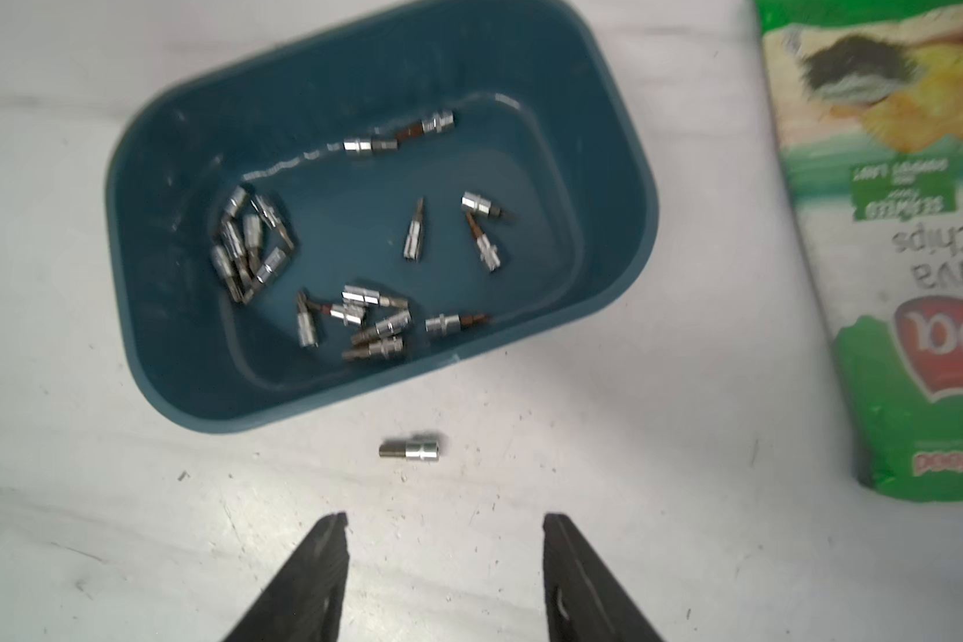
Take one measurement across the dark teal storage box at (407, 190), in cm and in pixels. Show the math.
Real size ≈ 25.1 cm
Edges: (116, 291), (626, 115)
Size in the image = √((626 − 116)² + (291 − 115)²) = 540 px
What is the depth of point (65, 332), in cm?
24.8
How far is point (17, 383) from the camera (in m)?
0.24
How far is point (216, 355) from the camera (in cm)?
22.7
